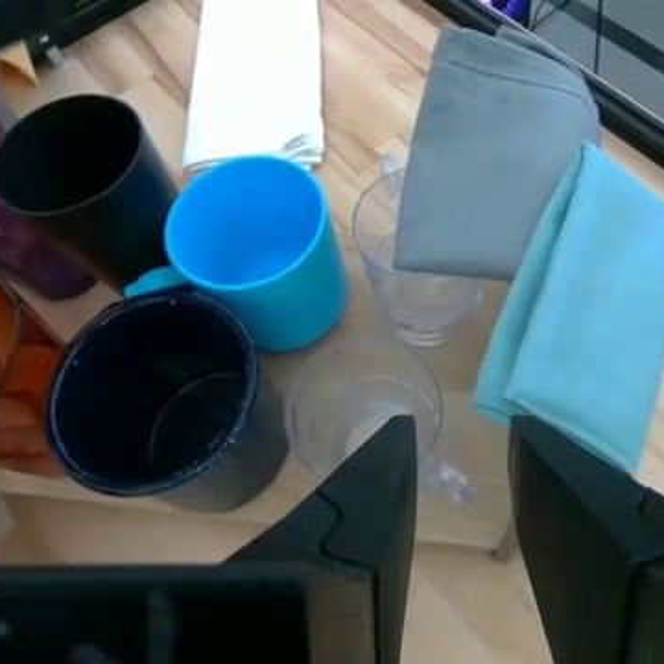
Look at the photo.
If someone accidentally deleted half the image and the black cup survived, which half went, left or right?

Right.

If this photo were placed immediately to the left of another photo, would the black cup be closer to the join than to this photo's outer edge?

No.

